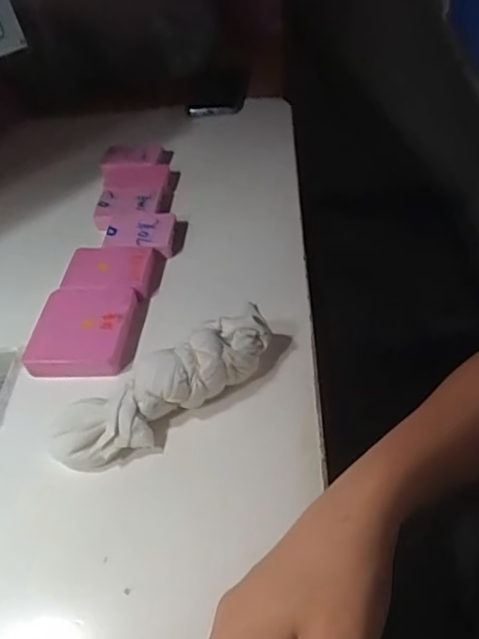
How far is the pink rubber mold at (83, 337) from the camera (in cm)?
48.6
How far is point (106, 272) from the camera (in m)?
0.526
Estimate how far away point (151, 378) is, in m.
0.398
